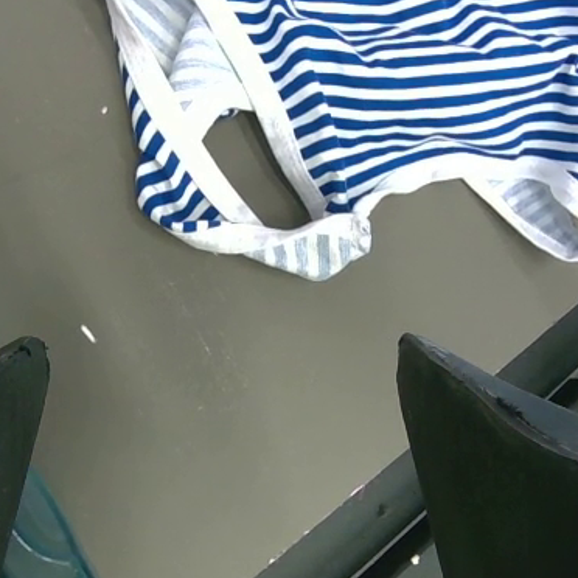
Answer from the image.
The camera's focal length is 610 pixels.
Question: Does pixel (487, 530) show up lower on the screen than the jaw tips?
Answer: yes

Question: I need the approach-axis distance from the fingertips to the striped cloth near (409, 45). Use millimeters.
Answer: roughly 170 mm

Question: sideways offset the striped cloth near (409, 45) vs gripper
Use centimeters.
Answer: right by 8.4 cm

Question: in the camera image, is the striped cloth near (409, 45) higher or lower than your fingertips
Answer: higher

